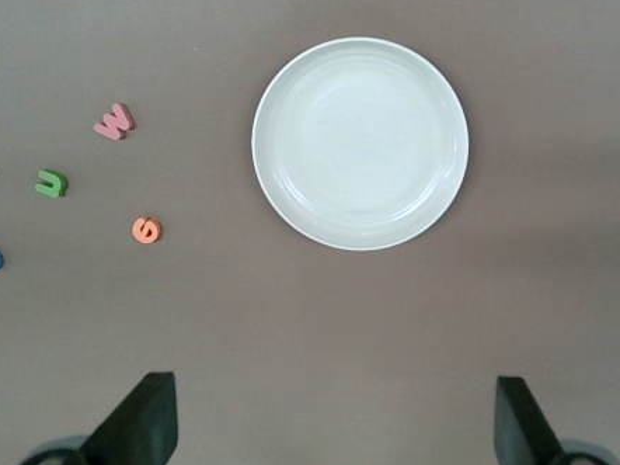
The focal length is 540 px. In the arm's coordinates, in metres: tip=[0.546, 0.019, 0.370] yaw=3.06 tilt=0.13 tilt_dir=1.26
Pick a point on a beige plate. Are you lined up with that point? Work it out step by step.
Beige plate: at (361, 142)
Going straight down, the gripper lands at: (372, 160)
Offset right in the picture ≈ -0.010 m
Offset up in the picture ≈ 0.017 m
Picture right, in the arm's axes = (cos(yaw), sin(yaw)) = (cos(3.06), sin(3.06)) = (-0.997, 0.082)
Picture up, in the arm's axes = (-sin(yaw), cos(yaw)) = (-0.082, -0.997)
Move = offset right × picture right + offset up × picture up = -0.010 × (-0.997, 0.082) + 0.017 × (-0.082, -0.997) = (0.009, -0.018) m
Goal = tip + move = (0.546, 0.019) + (0.009, -0.018) = (0.555, 0.001) m
Distance to move = √(0.009² + (-0.018)²) = 0.02012 m
Lined up (within 0.02 m)? 0.02012 ≥ 0.02, so no
